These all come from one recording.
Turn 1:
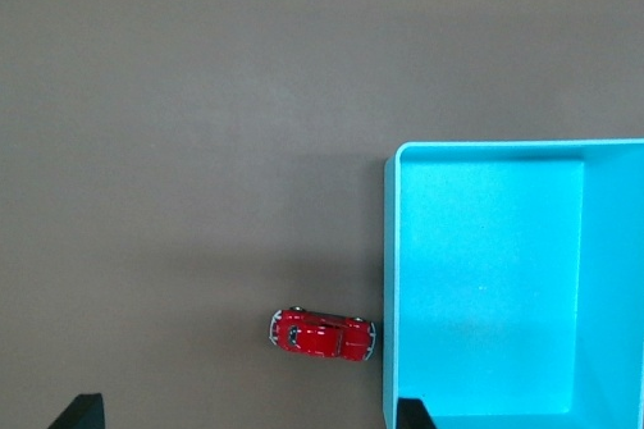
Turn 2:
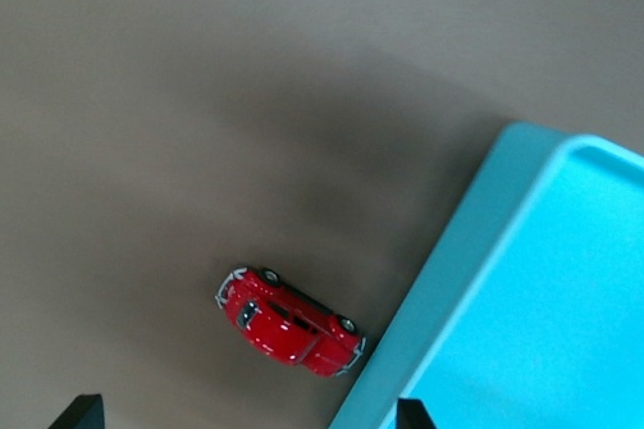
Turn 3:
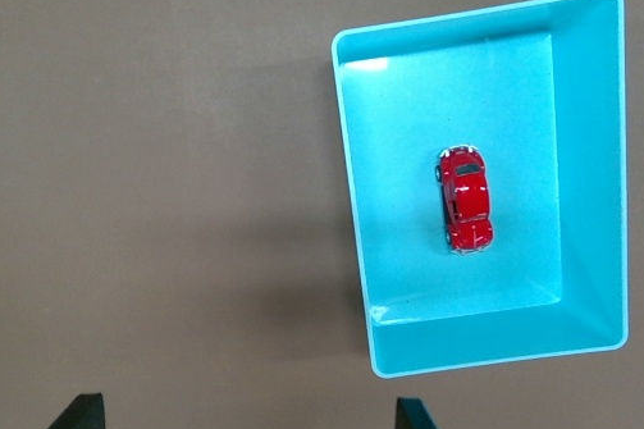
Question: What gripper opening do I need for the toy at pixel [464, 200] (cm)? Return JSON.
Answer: {"value_cm": 4.5}

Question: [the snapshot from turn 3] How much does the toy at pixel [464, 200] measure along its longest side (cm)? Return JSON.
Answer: {"value_cm": 10.9}

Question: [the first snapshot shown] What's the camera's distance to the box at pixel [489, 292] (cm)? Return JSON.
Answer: {"value_cm": 55.8}

